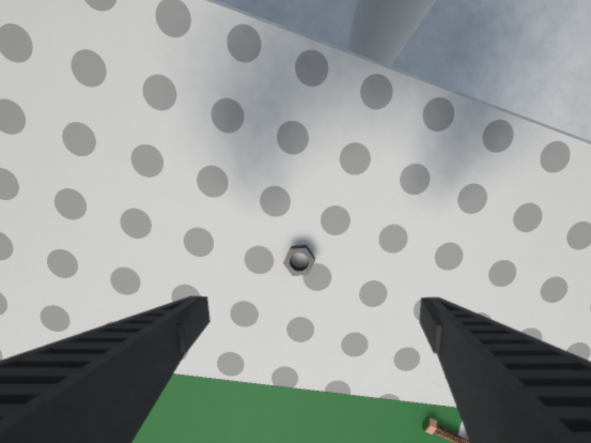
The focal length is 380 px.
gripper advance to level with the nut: 0.07 m
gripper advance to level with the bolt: 0.07 m
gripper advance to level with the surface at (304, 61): 0.08 m
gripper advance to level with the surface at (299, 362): 0.07 m
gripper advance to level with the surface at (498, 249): 0.08 m
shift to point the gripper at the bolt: 0.08 m right and 0.12 m down
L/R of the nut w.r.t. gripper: left
